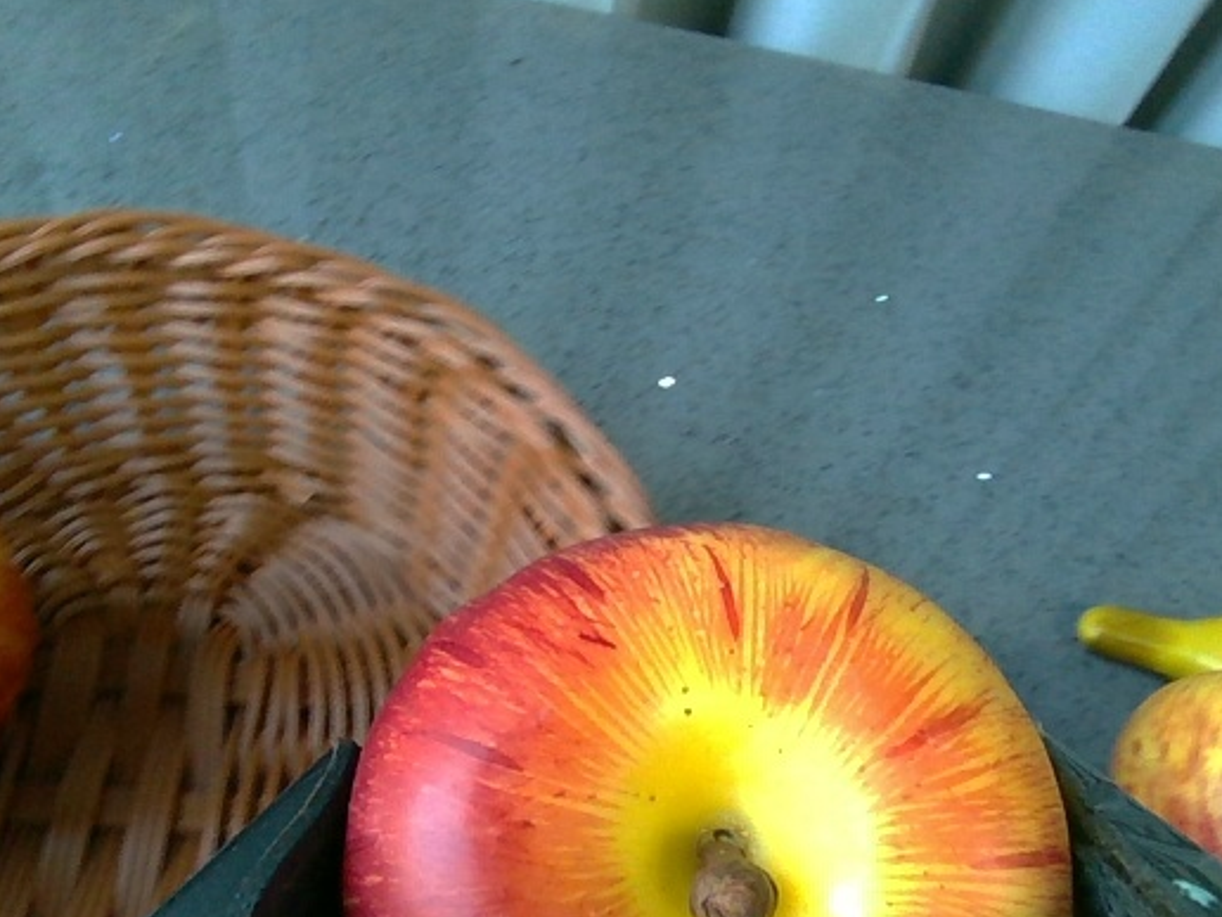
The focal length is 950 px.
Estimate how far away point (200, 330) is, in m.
0.231
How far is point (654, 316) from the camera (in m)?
0.345
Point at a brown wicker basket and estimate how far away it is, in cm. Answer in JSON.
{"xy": [256, 453], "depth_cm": 25.0}
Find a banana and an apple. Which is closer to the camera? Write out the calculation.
Banana: at (1178, 648), depth ≈ 28.3 cm
Apple: at (709, 849), depth ≈ 7.8 cm
Depths: 7.8 < 28.3
Closer to the camera: apple
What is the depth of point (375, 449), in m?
0.240
